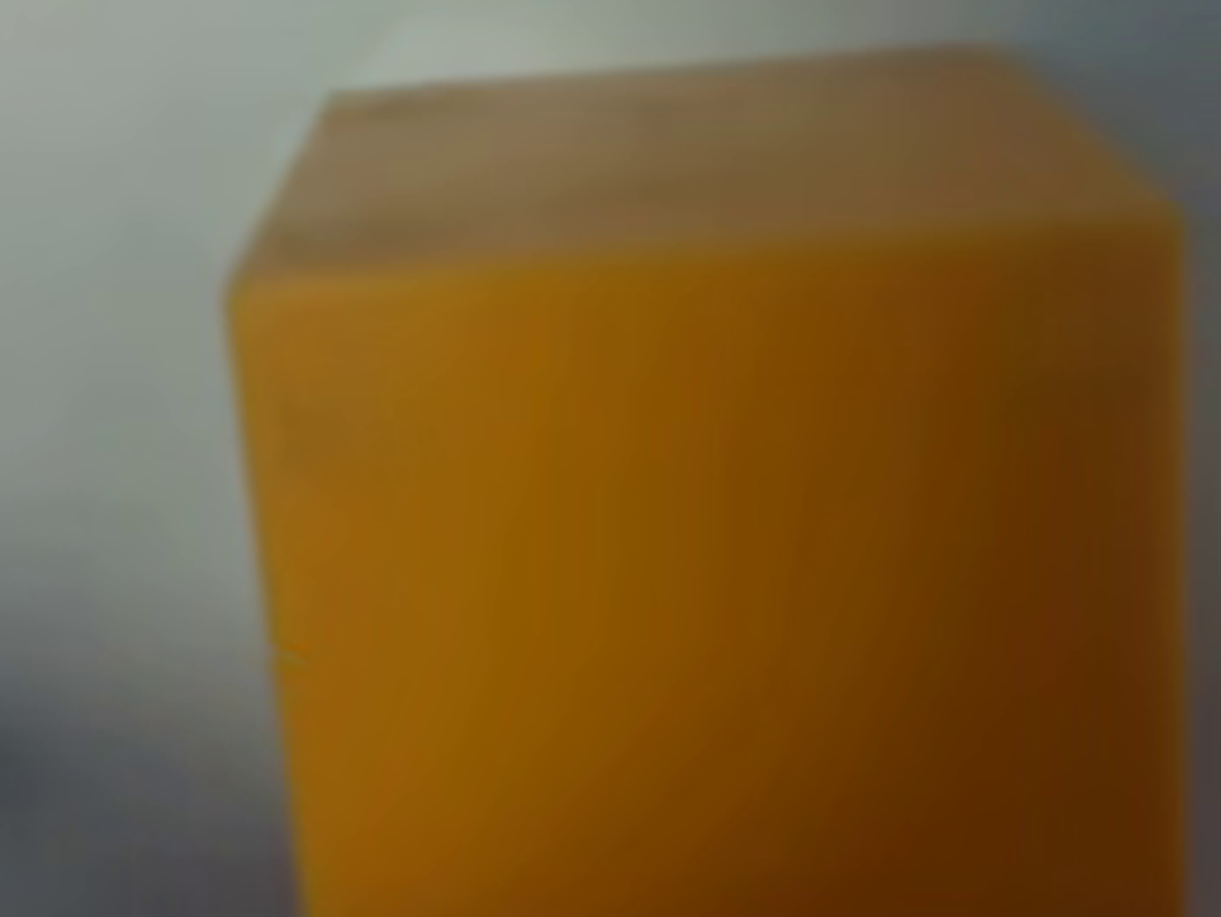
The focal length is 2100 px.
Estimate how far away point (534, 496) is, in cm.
9.4
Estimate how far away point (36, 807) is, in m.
0.143
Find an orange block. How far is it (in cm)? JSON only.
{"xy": [714, 416], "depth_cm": 9.4}
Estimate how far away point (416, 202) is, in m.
0.103
